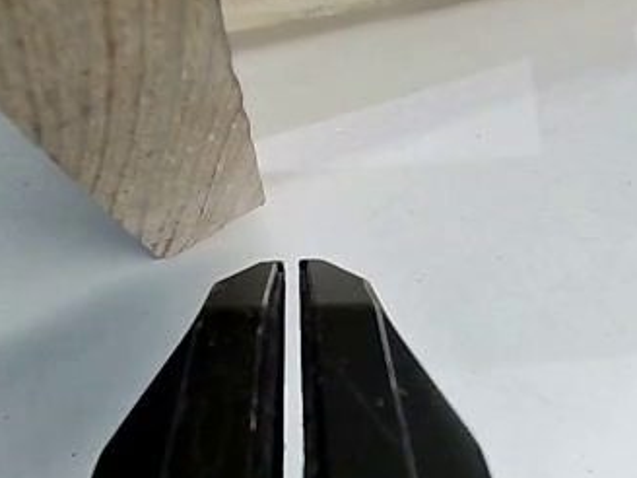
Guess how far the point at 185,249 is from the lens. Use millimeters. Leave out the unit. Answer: 116
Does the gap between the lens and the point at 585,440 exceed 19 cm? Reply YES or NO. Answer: NO
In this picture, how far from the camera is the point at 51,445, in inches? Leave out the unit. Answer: 4.0
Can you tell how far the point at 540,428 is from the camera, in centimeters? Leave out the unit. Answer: 11.4
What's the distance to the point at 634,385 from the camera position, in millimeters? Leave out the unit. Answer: 119
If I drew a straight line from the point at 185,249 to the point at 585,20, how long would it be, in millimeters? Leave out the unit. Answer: 110
